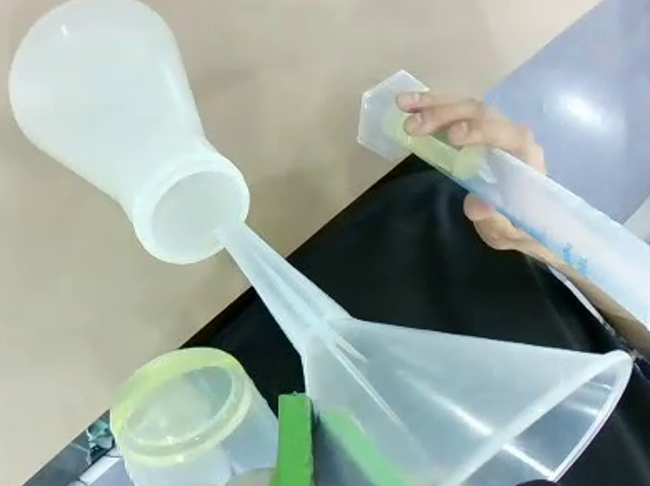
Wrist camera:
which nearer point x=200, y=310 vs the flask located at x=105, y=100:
the flask located at x=105, y=100
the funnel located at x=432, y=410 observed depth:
12.1 centimetres
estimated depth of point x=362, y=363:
14.1 centimetres
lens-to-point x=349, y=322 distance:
15.7 centimetres
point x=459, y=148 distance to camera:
39.2 centimetres
